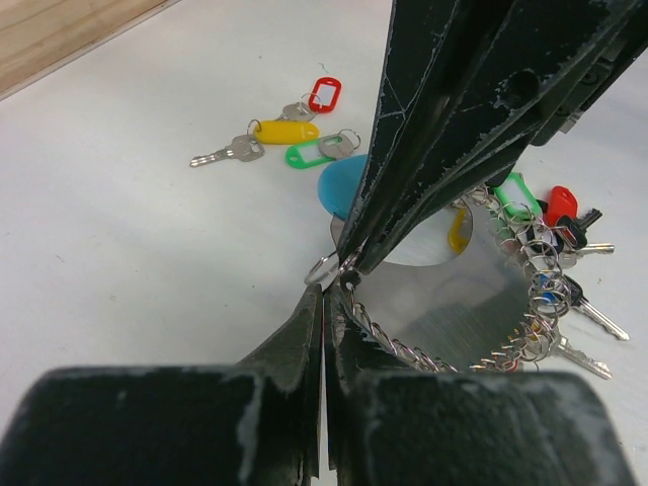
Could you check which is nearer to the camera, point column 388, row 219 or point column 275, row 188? Point column 388, row 219.
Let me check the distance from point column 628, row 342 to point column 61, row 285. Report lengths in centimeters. 32.5 cm.
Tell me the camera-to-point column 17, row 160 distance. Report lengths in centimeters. 26.4 cm.
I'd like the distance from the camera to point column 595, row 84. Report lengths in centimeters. 11.2 cm.
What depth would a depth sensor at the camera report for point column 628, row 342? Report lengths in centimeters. 22.7 cm.
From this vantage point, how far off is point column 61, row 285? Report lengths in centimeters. 21.7 cm.
